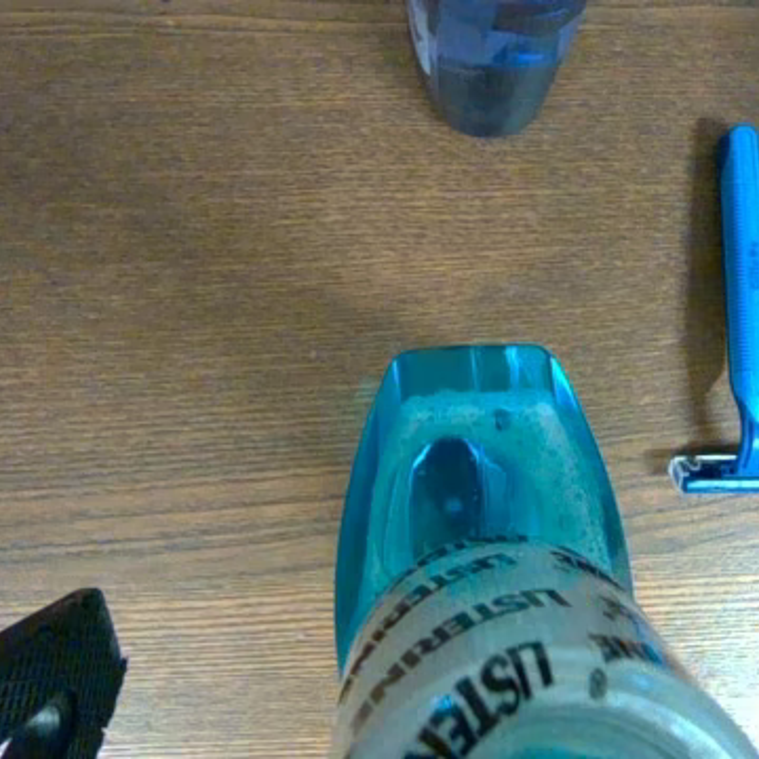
### Toward the blue razor located at (749, 473), does the bottle located at (490, 43) need to move up or down in the image?
1: up
2: down
2

### Determine whether the blue razor located at (749, 473) must move left or right to become horizontally centred in the image.
1: right
2: left
2

### The blue razor located at (749, 473) is the target. Which way does the bottle located at (490, 43) have to move in the image to reach it, right or left?
1: right
2: left
1

